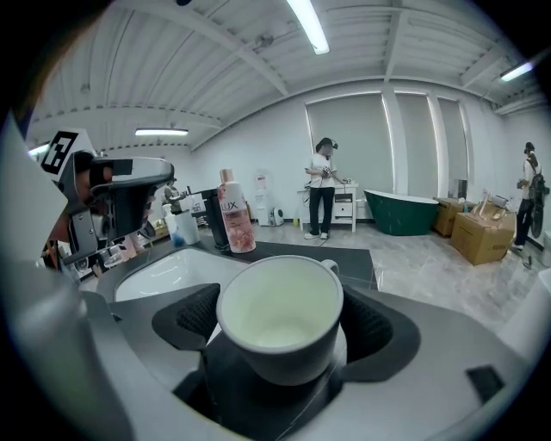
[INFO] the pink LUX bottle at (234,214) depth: 0.3 m.
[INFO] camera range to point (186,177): 4.3 m.
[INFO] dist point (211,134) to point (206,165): 1.2 m.
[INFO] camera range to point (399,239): 1.6 m.
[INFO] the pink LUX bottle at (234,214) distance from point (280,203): 3.1 m.
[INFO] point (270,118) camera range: 2.8 m.
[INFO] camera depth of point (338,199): 2.2 m.
